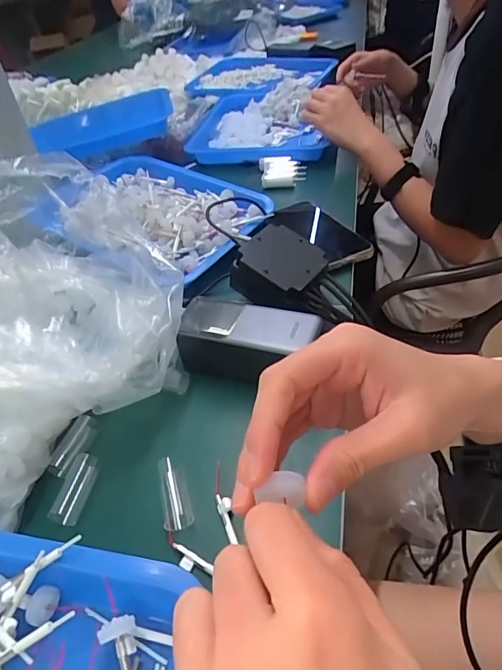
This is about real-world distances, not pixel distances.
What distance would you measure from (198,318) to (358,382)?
0.231 m

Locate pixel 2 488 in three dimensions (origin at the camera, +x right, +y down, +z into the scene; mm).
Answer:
(-178, 109, 313)

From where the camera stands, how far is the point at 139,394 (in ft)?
1.175

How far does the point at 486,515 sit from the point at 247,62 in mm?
1225

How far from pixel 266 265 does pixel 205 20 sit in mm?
1395

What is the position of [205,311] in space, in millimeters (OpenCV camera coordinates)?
(-42, -22, 411)

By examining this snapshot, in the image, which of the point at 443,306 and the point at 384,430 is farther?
the point at 443,306

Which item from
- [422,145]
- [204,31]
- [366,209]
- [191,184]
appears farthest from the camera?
[204,31]

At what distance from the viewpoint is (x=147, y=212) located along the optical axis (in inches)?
21.05

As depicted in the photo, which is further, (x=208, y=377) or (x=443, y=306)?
(x=443, y=306)

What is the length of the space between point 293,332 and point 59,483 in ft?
0.742

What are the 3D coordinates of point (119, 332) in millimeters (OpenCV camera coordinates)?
(-106, -2, 353)

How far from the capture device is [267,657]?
0.353ft

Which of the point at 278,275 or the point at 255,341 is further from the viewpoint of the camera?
the point at 278,275

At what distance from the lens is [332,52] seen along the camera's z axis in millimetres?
1090

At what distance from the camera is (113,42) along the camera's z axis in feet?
7.238

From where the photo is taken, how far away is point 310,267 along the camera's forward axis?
0.443 metres

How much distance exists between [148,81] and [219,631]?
1.221 m

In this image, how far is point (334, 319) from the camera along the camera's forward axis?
43.7cm

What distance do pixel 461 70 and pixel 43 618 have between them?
2.458 ft

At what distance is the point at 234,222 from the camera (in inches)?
21.83

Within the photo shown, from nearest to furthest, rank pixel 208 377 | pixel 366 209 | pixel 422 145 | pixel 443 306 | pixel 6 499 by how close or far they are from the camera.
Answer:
pixel 6 499, pixel 208 377, pixel 422 145, pixel 443 306, pixel 366 209

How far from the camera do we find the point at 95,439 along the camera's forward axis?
375mm
